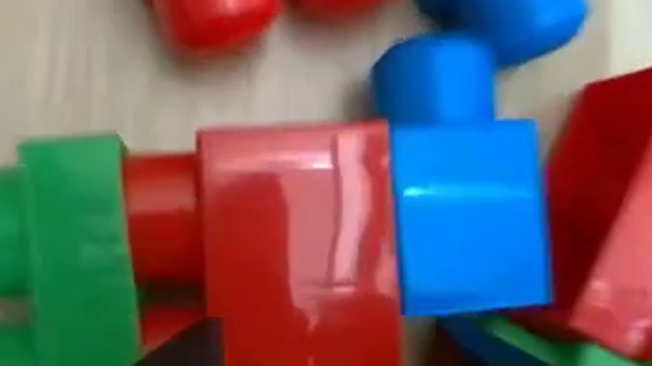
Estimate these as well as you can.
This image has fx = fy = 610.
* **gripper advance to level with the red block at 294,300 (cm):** 0.7
